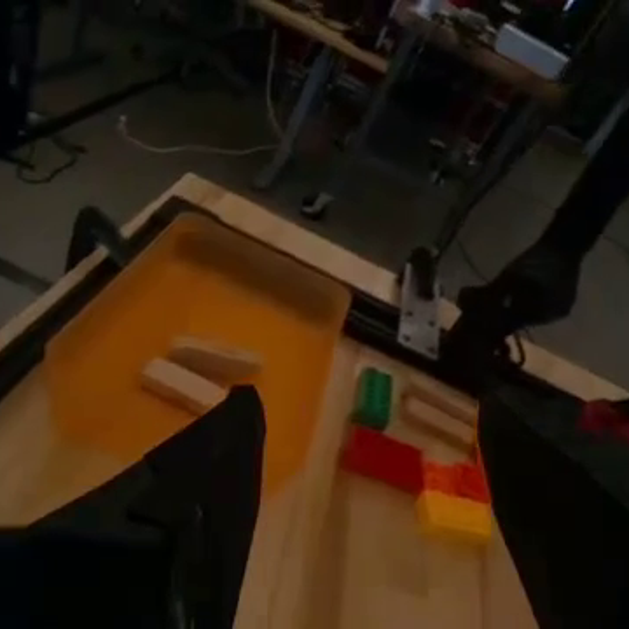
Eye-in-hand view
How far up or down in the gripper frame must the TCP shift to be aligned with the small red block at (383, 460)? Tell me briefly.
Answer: It's 22.2 cm down.
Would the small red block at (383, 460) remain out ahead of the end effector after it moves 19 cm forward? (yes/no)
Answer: Yes.
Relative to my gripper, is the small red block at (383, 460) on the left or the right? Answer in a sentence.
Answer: Aligning the TCP with the small red block at (383, 460) requires a shift to the right.
